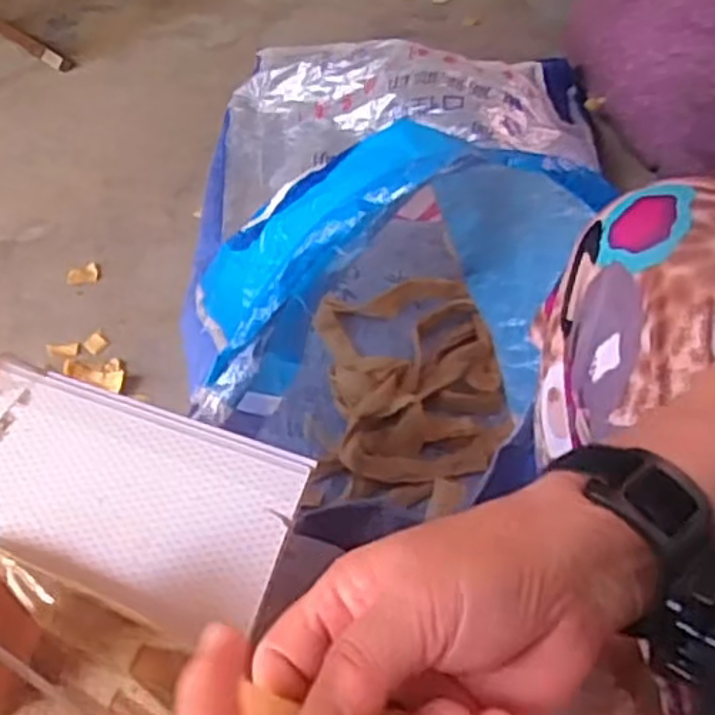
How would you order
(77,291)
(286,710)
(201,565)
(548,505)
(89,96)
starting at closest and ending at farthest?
(286,710) → (548,505) → (201,565) → (77,291) → (89,96)

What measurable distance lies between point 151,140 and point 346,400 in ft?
1.79

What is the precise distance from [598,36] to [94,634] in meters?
1.09

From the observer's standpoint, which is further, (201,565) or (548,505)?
(201,565)

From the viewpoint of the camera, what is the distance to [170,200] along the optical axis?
1066mm

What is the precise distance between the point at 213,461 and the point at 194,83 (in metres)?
1.02

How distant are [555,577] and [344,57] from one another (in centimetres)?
91.4

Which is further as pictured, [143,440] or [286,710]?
[143,440]

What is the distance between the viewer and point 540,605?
0.958 feet

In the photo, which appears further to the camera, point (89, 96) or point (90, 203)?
point (89, 96)

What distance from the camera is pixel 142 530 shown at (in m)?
0.39

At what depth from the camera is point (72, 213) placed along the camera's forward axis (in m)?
1.01

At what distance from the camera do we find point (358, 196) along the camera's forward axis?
0.52 meters

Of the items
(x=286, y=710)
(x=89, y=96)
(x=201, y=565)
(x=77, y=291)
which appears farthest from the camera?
(x=89, y=96)

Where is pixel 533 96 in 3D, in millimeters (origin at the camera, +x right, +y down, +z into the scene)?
(213, -333, 1034)

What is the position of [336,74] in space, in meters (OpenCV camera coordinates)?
(-0.032, -0.385, 1.064)

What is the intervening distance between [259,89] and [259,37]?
28.0 cm

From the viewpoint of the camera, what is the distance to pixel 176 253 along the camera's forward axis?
100.6 centimetres

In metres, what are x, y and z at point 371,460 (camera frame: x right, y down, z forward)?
(0.006, 0.093, 0.819)

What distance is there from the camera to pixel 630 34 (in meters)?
1.10

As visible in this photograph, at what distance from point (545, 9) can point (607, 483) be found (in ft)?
3.97

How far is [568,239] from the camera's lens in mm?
604

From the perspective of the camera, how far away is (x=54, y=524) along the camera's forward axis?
1.263ft
